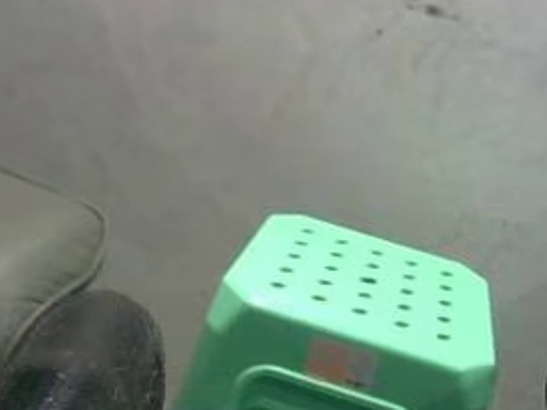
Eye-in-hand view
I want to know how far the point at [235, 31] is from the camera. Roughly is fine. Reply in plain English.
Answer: The distance from the camera to the point at [235, 31] is 103 cm.
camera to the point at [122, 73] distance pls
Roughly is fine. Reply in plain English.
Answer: The point at [122, 73] appears at a camera distance of 111 cm.
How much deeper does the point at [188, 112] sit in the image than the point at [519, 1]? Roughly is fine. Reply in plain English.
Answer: Compared with the point at [519, 1], the point at [188, 112] is farther from the lens by 19 cm.
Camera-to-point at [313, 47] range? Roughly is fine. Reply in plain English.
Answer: From where the picture was taken, the point at [313, 47] is about 99 cm away.
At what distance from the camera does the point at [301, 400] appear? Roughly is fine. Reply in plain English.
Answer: The camera is separated from the point at [301, 400] by 71 cm.
